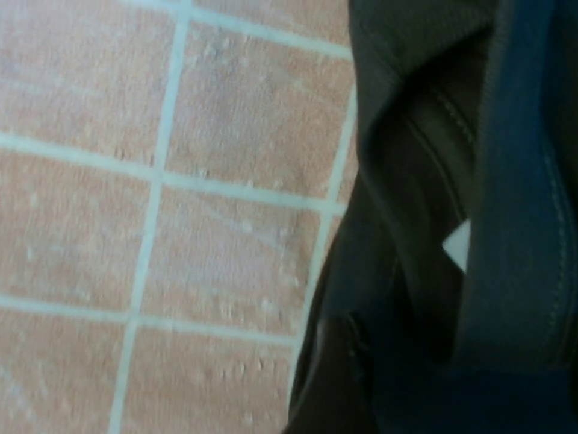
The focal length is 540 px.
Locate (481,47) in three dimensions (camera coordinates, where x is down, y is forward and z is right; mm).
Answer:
(-42, 139, 48)

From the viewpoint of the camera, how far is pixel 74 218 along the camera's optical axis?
0.141 metres

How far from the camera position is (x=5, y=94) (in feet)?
0.438

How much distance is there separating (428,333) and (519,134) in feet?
0.174

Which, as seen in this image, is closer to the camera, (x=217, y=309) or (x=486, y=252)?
(x=486, y=252)

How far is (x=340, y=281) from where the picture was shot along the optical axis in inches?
5.99

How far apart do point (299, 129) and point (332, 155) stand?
1.1 cm

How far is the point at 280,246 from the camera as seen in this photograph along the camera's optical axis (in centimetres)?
15.0

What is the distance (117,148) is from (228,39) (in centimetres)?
4.0

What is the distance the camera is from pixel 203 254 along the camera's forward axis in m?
0.148

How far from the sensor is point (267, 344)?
0.155 m

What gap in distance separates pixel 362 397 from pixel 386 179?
0.072 meters

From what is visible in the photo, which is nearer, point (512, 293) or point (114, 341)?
point (512, 293)

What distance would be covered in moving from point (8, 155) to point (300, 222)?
7.7cm

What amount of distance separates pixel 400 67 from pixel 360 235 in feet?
0.149

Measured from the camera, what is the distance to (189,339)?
0.498 ft

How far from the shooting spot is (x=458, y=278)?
0.466ft

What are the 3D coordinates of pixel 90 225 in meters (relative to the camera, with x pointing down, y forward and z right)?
(0.002, 0.142, -0.053)

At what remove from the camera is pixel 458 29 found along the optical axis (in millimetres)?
135

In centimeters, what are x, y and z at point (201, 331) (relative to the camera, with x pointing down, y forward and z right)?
(3.2, 15.2, -2.5)
